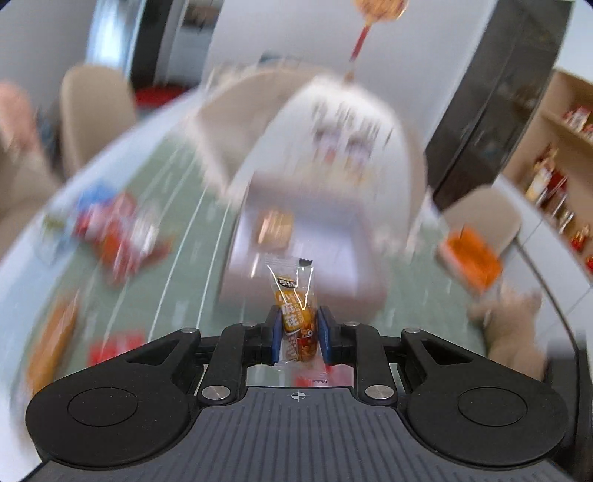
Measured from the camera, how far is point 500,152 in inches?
49.84

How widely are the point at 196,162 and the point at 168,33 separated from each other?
3876mm

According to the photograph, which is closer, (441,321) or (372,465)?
(372,465)

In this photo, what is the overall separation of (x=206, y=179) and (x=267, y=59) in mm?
630

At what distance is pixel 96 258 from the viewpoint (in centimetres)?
29.0

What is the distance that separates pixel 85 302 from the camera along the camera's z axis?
24.3cm

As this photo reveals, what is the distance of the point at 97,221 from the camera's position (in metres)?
0.30

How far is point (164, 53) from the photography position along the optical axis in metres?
2.95

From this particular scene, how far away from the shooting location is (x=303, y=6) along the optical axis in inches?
53.46

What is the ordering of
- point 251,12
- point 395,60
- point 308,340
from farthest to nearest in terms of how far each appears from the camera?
point 395,60, point 251,12, point 308,340

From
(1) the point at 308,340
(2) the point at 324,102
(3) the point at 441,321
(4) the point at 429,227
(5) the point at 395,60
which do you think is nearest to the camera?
(1) the point at 308,340

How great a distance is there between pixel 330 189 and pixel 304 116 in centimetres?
14.7

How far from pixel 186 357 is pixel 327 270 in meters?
0.36

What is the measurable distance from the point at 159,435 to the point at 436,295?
528 millimetres

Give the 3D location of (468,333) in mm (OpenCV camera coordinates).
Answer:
(318, 169, 425)

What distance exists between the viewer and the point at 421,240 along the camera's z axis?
61.1cm

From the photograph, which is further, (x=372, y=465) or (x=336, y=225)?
(x=336, y=225)

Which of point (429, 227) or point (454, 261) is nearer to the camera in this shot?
point (454, 261)

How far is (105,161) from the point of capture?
1.435 feet

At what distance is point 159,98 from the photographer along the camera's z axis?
9.689 feet

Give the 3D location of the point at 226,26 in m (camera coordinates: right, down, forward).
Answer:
(-0.495, -1.484, 1.429)

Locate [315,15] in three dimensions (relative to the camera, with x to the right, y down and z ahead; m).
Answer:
(0.115, -1.531, 1.402)

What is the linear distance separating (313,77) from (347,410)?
0.76m
